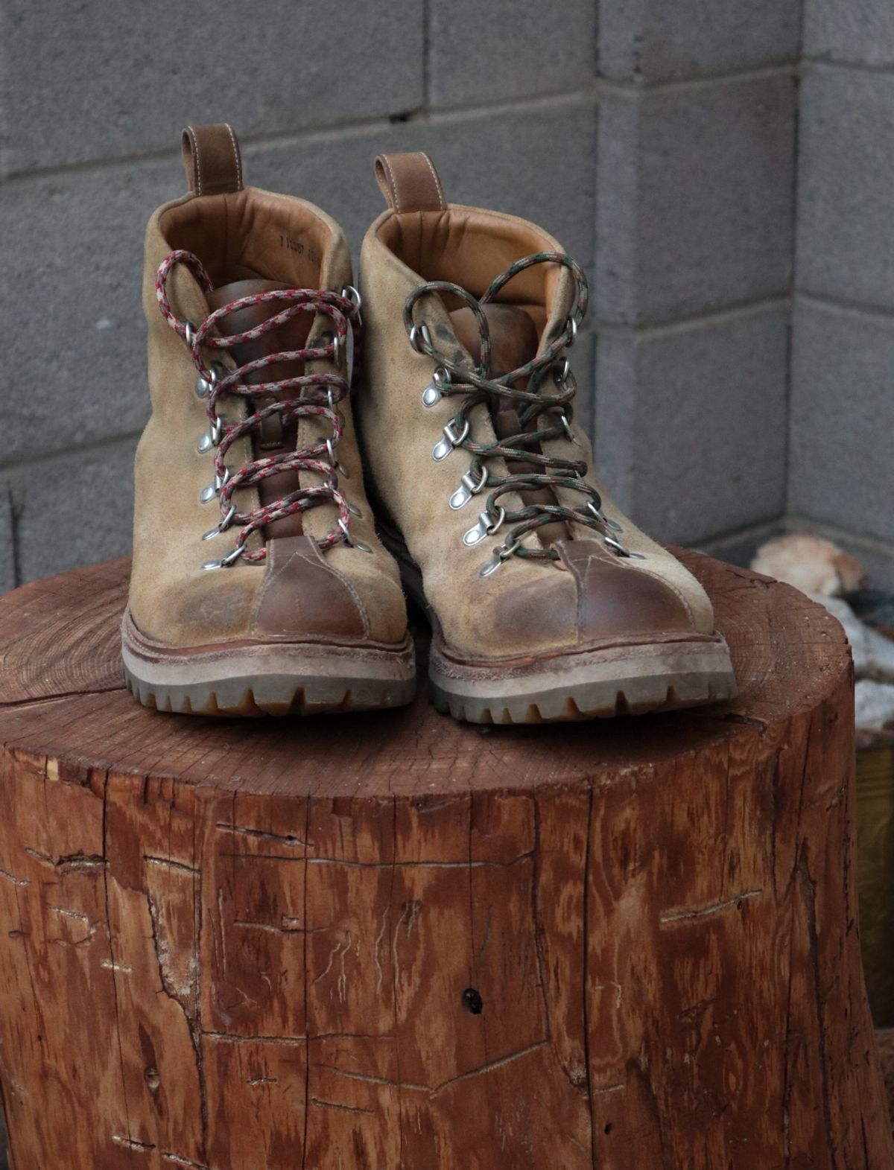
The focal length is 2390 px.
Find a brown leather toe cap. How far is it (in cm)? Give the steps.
Pixel: (620, 594)
Edges: (555, 545), (689, 632)
Span in the image = √((689 - 555)² + (632 - 545)²) = 160 px
Real span ≈ 6.5 cm
Depth = focal length · real span / span in the image = 2390 · 6.5 / 160 = 97.1 cm
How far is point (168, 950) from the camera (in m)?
0.983
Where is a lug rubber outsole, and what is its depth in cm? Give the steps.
Pixel: (586, 684)
Edges: (432, 696), (731, 670)
Span in the image = √((731 - 432)² + (696 - 670)²) = 300 px
Real span ≈ 12.1 cm
Depth = focal length · real span / span in the image = 2390 · 12.1 / 300 = 96.4 cm
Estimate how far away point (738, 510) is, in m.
1.894
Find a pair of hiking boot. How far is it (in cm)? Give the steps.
Pixel: (385, 471)
Edges: (160, 209), (596, 715)
Span in the image = √((596 - 160)² + (715 - 209)²) = 668 px
Real span ≈ 29.2 cm
Depth = focal length · real span / span in the image = 2390 · 29.2 / 668 = 104.5 cm
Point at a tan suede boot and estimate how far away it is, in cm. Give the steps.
Pixel: (254, 467)
Edges: (221, 125), (273, 710)
Span in the image = √((273 - 221)² + (710 - 125)²) = 587 px
Real span ≈ 25.8 cm
Depth = focal length · real span / span in the image = 2390 · 25.8 / 587 = 105.0 cm
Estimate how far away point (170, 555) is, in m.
1.041
